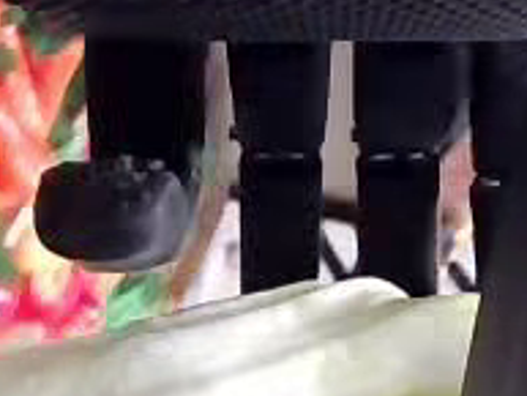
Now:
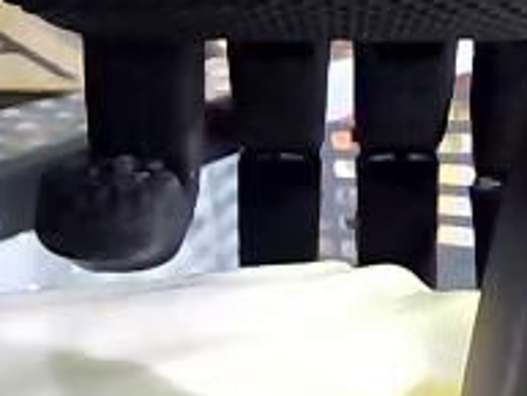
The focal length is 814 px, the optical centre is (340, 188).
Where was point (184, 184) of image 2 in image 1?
on the gripper
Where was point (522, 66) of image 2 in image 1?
on the gripper
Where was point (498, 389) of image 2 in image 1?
on the gripper
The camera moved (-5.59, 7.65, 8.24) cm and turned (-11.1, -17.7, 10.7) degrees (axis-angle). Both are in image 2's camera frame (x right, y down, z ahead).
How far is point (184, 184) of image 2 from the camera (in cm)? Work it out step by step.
Match in image 1: it moves with the camera, so can't triangulate
Depth by eye ≈ 13.9 cm
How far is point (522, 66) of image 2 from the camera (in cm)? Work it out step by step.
Match in image 1: it moves with the camera, so can't triangulate
Depth by eye ≈ 12.1 cm
